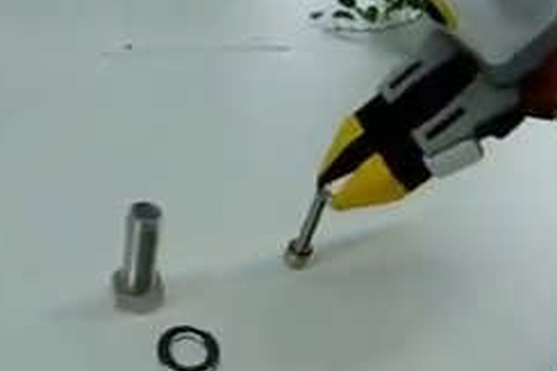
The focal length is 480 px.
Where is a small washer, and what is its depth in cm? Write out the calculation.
Pixel: (173, 335)
Edges: (158, 352), (219, 352)
Apparent span = 219 − 158 = 61 px
Real span ≈ 3.6 cm
Distance = focal length × real span ÷ apparent span = 480 × 3.6 ÷ 61 = 28.3 cm
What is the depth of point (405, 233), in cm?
40.0
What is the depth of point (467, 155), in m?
0.236
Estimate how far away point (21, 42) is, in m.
0.565
